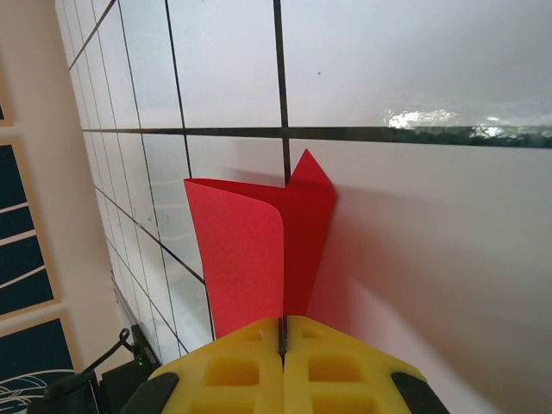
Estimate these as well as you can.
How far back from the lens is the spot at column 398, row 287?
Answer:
9.5 centimetres.
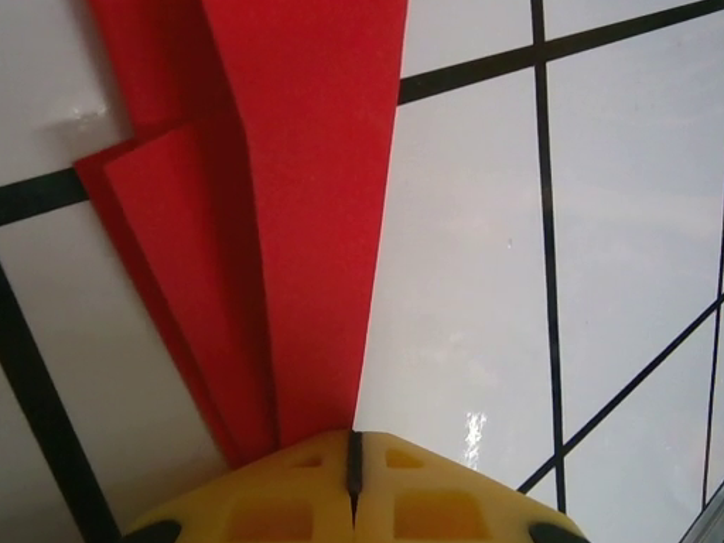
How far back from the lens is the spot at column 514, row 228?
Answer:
11.5 centimetres.
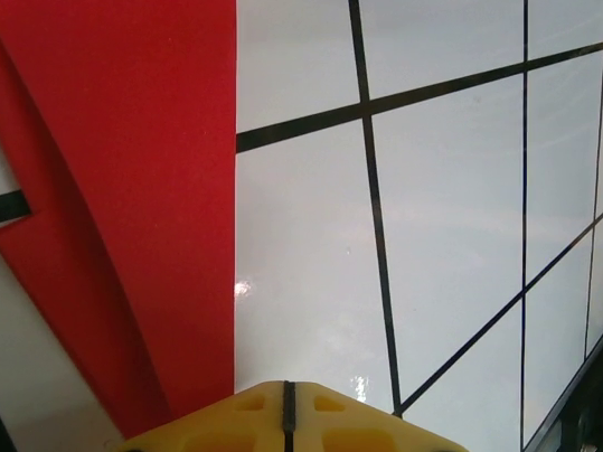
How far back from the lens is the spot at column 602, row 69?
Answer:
24.3 centimetres.
